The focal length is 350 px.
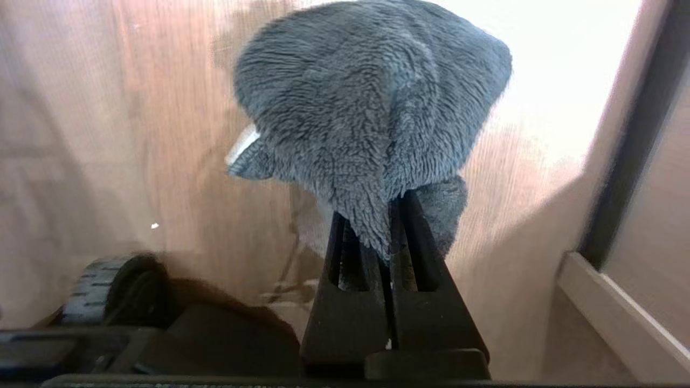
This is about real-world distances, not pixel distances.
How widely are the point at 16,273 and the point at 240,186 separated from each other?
0.42 metres

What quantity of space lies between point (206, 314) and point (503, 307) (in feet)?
1.68

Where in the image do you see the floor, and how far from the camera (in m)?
[108, 108], 0.453 m

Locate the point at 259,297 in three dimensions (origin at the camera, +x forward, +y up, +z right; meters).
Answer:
(0.586, -0.170, -0.146)

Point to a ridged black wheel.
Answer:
[103, 288]

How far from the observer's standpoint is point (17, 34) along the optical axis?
41.5cm

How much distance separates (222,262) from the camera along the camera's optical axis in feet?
1.82

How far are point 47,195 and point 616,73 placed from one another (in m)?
0.83

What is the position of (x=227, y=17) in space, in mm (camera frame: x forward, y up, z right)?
(404, 209, -138)

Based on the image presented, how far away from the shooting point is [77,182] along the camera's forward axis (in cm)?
49.9

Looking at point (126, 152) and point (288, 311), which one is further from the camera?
point (288, 311)

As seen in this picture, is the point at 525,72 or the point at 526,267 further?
the point at 526,267

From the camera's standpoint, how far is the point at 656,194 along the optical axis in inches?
18.79

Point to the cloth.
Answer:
(372, 118)

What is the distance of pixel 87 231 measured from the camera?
0.54 m

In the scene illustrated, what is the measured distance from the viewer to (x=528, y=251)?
58.1 centimetres

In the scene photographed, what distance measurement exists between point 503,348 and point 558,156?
393 millimetres

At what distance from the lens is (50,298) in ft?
1.94

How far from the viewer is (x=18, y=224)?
53.2 cm

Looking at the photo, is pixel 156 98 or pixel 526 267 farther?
pixel 526 267
